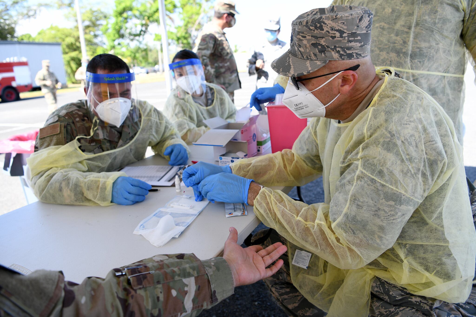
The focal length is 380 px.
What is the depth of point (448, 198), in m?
0.878
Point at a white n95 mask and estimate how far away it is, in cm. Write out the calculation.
Location: (305, 100)
Endpoints: (282, 98), (332, 102)
Apparent span = √((332 − 282)² + (102 − 98)²) = 50 px
Actual span ≈ 13.3 cm
Distance = focal length × actual span ÷ apparent span = 380 × 13.3 ÷ 50 = 101.1 cm
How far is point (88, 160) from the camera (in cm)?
131.5
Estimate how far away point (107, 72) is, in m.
1.314
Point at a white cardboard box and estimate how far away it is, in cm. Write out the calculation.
Location: (230, 137)
Endpoints: (193, 142), (256, 137)
Apparent span = √((256 − 193)² + (142 − 137)²) = 63 px
Actual span ≈ 23.8 cm
Distance = focal length × actual span ÷ apparent span = 380 × 23.8 ÷ 63 = 143.6 cm
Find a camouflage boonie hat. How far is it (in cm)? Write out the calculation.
Location: (325, 39)
Endpoints: (271, 66), (372, 15)
Apparent span = √((372 − 271)² + (66 − 15)²) = 113 px
Actual span ≈ 27.3 cm
Distance = focal length × actual span ÷ apparent span = 380 × 27.3 ÷ 113 = 91.8 cm
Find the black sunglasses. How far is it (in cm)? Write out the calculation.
Location: (297, 80)
Endpoints: (292, 83), (360, 66)
Apparent span = √((360 − 292)² + (83 − 66)²) = 70 px
Actual span ≈ 18.6 cm
Distance = focal length × actual span ÷ apparent span = 380 × 18.6 ÷ 70 = 101.0 cm
